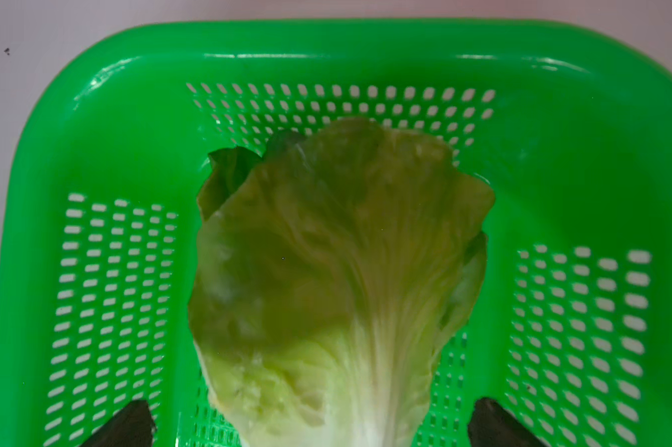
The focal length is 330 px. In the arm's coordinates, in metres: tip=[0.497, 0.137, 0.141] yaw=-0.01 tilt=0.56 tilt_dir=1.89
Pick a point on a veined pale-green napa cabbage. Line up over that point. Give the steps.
Veined pale-green napa cabbage: pixel (332, 292)
Where the gripper would land: (318, 386)
Offset right in the picture ~ 0.006 m
Offset up in the picture ~ 0.031 m
Picture right, in the arm's axes = (cos(yaw), sin(yaw)) = (cos(-0.01), sin(-0.01)) = (1.000, -0.010)
Picture up, in the arm's axes = (-sin(yaw), cos(yaw)) = (0.010, 1.000)
Move = offset right * picture right + offset up * picture up = 0.006 * (1.000, -0.010) + 0.031 * (0.010, 1.000) = (0.006, 0.031) m
Target = tip + move = (0.497, 0.137) + (0.006, 0.031) = (0.503, 0.168) m
Distance to move = sqrt(0.006**2 + 0.031**2) = 0.032 m
Lined up before moving (within 0.02 m)? 0.032 >= 0.02, so no
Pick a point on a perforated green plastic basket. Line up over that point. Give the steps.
Perforated green plastic basket: pixel (627, 137)
Where the gripper would land: (318, 386)
Offset right in the picture ~ 0.101 m
Offset up in the picture ~ 0.078 m
Picture right, in the arm's axes = (cos(yaw), sin(yaw)) = (cos(-0.01), sin(-0.01)) = (1.000, -0.010)
Picture up, in the arm's axes = (-sin(yaw), cos(yaw)) = (0.010, 1.000)
Move = offset right * picture right + offset up * picture up = 0.101 * (1.000, -0.010) + 0.078 * (0.010, 1.000) = (0.102, 0.077) m
Target = tip + move = (0.497, 0.137) + (0.102, 0.077) = (0.599, 0.214) m
Distance to move = sqrt(0.102**2 + 0.077**2) = 0.128 m
Lined up before moving (within 0.02 m)? 0.128 >= 0.02, so no
